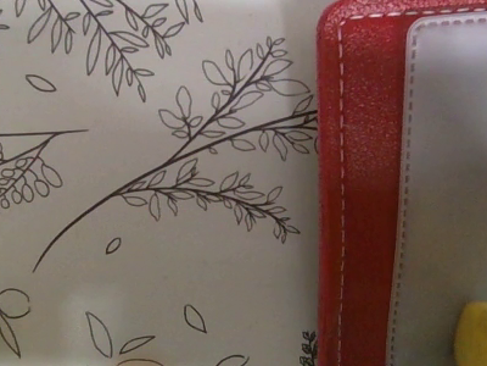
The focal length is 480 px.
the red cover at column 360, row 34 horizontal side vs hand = Right
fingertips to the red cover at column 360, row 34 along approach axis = 0.010 meters
